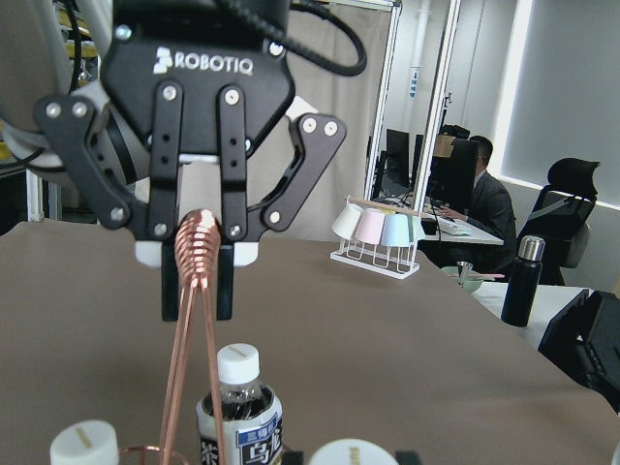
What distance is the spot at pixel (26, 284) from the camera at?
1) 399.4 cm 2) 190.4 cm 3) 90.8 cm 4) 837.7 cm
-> 3)
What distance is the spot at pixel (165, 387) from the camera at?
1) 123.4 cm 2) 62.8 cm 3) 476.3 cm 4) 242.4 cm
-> 2)
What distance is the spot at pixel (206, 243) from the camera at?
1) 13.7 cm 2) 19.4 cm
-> 2)
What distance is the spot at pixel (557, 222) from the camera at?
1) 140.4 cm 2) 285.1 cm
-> 2)
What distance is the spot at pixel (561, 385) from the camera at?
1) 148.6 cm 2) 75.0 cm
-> 2)
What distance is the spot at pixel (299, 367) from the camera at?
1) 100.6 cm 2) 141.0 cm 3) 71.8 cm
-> 3)
